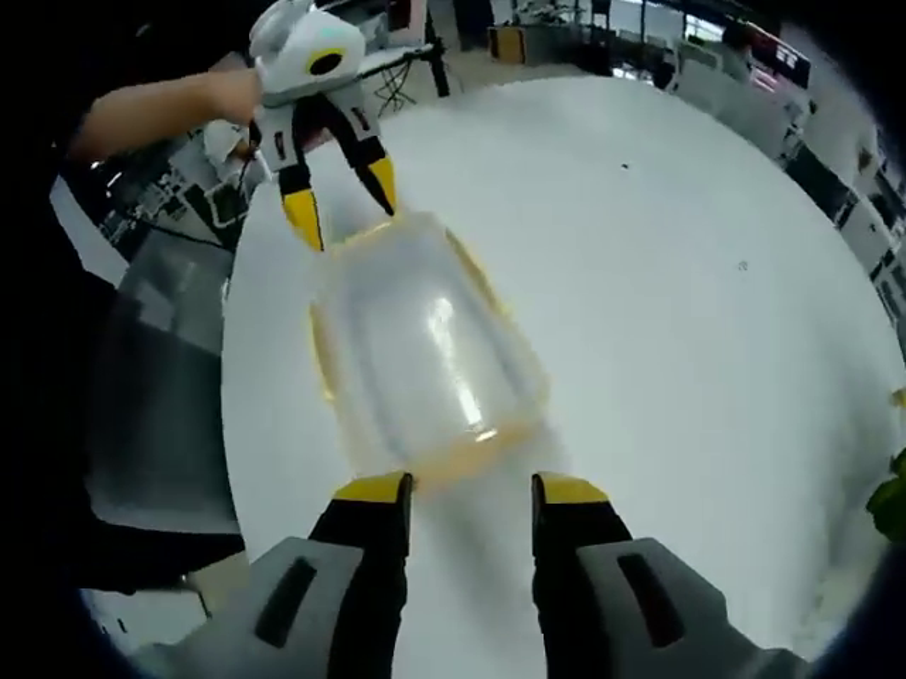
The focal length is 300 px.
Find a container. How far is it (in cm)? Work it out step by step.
Location: (425, 347)
Opposite edges: (330, 402), (502, 304)
Apparent span = √((502 - 330)² + (402 - 304)²) = 198 px
True span ≈ 16.9 cm
Depth = focal length × true span / apparent span = 300 × 16.9 / 198 = 25.6 cm
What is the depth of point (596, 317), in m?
0.232
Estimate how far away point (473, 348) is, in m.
0.237
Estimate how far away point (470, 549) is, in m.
0.171
